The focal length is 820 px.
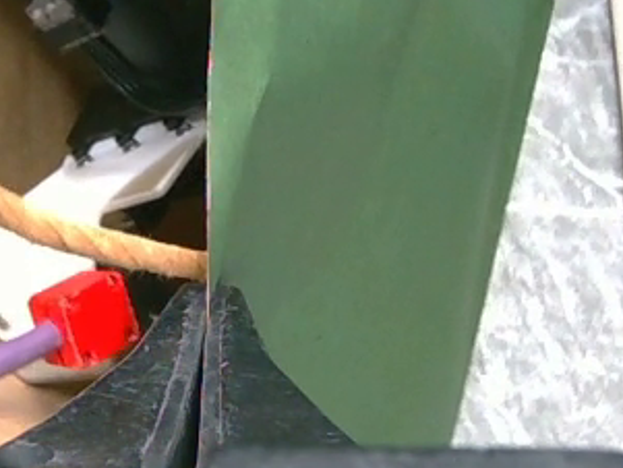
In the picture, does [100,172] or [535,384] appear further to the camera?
[535,384]

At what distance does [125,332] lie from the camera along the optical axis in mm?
198

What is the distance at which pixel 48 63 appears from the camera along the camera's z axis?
261mm

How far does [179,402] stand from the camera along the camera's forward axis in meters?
0.092

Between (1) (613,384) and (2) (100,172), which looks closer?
(2) (100,172)

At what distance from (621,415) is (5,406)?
41.4 cm

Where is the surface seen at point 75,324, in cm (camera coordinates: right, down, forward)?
(-5.6, 2.1, 18.9)

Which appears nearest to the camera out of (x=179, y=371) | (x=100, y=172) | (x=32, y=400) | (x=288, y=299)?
(x=179, y=371)

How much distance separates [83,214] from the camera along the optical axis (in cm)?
23.2

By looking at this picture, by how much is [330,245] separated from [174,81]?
0.285ft

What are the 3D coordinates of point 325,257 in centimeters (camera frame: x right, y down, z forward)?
(0.3, 0.5, 17.7)

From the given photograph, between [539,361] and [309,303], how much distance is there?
0.360 meters

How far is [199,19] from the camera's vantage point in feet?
0.758

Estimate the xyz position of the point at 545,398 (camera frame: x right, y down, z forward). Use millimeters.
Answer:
(137, 97, 500)

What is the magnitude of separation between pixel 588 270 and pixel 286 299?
396 millimetres

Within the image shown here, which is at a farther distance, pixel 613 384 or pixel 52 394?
pixel 613 384

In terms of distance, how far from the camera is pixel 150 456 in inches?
2.98

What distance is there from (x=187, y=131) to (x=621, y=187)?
37.9cm

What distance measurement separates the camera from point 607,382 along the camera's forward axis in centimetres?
51.5

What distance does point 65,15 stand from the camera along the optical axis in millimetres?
214

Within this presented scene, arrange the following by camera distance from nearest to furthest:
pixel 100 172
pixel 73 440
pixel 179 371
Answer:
pixel 73 440 < pixel 179 371 < pixel 100 172

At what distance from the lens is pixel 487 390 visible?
0.488m
